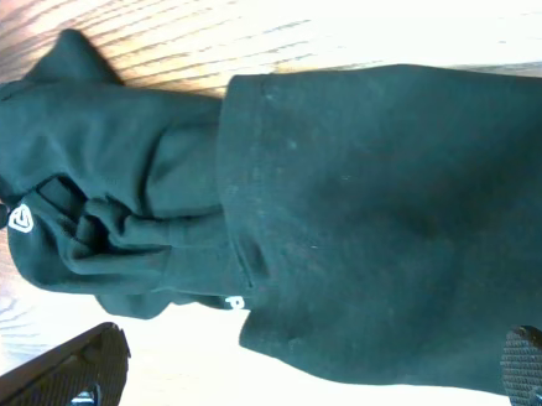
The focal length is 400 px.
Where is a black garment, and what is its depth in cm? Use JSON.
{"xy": [443, 199], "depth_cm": 17.7}
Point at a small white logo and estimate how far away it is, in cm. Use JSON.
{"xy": [19, 223], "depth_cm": 25.3}
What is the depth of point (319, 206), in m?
0.184
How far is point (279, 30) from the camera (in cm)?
20.7
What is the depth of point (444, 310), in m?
0.184
